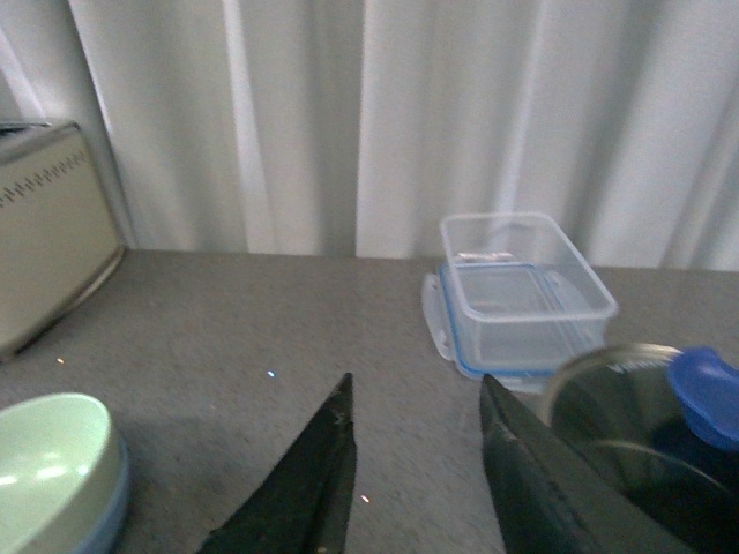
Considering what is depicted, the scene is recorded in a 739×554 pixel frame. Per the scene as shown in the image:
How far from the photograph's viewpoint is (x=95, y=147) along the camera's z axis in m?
0.549

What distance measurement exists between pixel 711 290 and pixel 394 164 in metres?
0.411

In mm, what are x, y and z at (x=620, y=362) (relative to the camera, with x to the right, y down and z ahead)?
(160, 51, 292)

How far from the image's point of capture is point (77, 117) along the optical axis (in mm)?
530

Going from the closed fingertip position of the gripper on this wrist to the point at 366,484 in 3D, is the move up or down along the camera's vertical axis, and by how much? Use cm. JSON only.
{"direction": "down", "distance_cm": 12.1}

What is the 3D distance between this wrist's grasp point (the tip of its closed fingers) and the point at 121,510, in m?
0.259

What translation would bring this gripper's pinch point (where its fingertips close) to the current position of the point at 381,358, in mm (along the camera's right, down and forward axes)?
(3, 51, 345)

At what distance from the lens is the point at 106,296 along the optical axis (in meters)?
0.545

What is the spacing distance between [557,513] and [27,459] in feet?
1.220

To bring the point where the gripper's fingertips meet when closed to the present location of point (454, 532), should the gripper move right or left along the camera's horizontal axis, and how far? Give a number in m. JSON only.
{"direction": "right", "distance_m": 0.047}

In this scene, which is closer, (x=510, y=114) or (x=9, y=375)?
(x=9, y=375)

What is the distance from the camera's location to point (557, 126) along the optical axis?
500mm

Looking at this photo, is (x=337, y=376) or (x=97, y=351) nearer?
(x=337, y=376)

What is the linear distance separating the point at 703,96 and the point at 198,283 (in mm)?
595

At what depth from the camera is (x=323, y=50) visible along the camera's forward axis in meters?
0.489

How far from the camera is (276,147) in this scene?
1.754 feet

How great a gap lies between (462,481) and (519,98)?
39.2cm

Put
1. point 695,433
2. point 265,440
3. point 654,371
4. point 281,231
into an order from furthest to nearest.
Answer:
point 281,231 → point 265,440 → point 654,371 → point 695,433

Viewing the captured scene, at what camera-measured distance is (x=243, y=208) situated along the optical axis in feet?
1.950

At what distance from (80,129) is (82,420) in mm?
379

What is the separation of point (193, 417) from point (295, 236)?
11.29 inches

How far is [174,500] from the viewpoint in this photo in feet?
1.046

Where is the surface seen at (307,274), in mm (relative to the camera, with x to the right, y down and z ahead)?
(-79, -11, 583)

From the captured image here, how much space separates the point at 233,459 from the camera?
34.7 centimetres

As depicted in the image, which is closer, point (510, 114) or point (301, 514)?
point (301, 514)

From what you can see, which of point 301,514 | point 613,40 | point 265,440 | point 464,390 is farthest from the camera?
point 613,40

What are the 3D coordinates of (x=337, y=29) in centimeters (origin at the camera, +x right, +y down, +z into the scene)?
(-3.4, -26.6, 47.9)
